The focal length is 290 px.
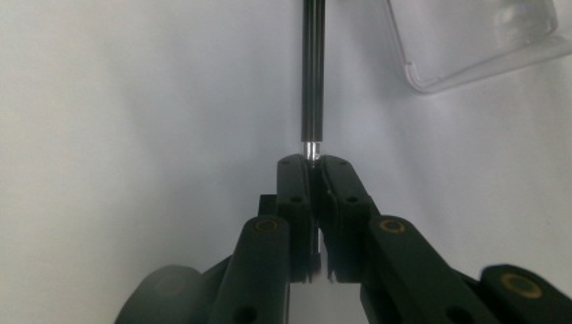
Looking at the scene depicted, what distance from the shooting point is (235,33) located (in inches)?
4.26

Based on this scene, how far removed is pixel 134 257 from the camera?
0.119 meters

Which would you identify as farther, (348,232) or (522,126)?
(522,126)

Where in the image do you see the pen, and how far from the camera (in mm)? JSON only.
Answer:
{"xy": [310, 74], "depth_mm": 90}

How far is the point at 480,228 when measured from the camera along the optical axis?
0.115 metres

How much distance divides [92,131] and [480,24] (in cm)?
15.1

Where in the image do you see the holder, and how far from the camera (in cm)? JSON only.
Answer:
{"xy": [471, 46], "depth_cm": 10.7}

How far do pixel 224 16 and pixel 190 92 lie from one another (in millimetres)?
30

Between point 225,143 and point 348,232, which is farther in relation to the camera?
point 225,143

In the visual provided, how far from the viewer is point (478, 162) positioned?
11.2cm

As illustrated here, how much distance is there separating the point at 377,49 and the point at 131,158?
0.337 ft

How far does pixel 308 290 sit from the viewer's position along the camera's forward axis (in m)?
0.117

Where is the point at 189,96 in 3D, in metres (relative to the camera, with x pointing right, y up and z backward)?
(-0.036, 0.025, -0.111)

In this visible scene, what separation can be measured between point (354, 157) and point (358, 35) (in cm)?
4.5

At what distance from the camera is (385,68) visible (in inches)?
4.28

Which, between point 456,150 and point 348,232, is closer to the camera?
point 348,232

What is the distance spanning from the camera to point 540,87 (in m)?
0.109

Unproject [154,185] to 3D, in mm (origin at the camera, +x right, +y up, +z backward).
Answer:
(-52, -10, -115)

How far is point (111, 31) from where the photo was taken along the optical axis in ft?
0.357
